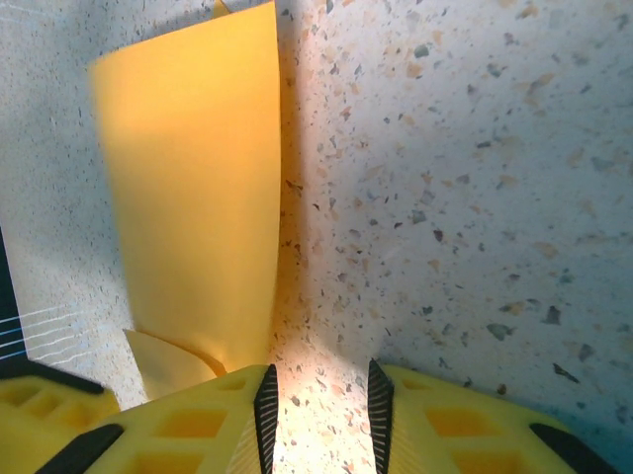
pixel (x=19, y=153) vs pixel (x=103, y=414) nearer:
Pixel (x=103, y=414)
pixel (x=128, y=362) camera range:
23 cm
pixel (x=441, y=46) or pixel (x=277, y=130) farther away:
Pixel (x=277, y=130)
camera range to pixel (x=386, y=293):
9 cm
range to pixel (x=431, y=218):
8 cm
